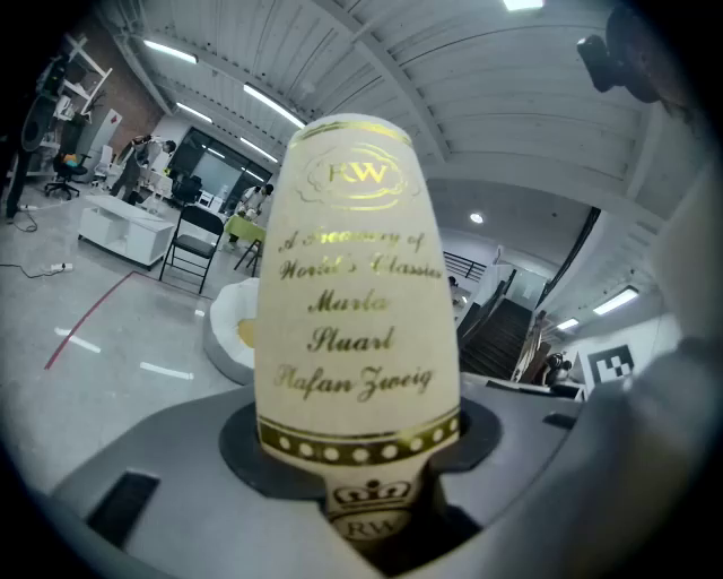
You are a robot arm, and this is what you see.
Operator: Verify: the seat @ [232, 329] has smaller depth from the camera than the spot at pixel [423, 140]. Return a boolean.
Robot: true
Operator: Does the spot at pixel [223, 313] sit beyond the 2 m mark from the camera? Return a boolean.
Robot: false
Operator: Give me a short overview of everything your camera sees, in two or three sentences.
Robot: A pale book with gold decoration stands upright close to the camera, seen through a wide fisheye lens. Behind it is a large indoor workspace with a shiny grey floor, a black folding chair, a low white cabinet and a few people in the background. Long bright lights hang from the white ceiling, and a dark staircase is on the right.
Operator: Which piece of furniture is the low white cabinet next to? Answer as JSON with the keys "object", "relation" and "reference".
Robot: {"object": "low white cabinet", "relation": "next to", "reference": "black folding chair"}
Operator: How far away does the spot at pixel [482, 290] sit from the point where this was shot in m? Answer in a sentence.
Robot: The spot at pixel [482, 290] has a depth from the camera of 3.04 m.
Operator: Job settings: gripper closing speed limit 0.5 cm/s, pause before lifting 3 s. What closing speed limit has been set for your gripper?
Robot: The gripper closing speed limit is 0.5 cm/s.
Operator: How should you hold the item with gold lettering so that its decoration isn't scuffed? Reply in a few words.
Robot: Gently, by its edges, without rubbing the lettering.
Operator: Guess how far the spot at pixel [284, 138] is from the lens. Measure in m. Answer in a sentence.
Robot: The distance from the camera to the spot at pixel [284, 138] is 3.21 m.
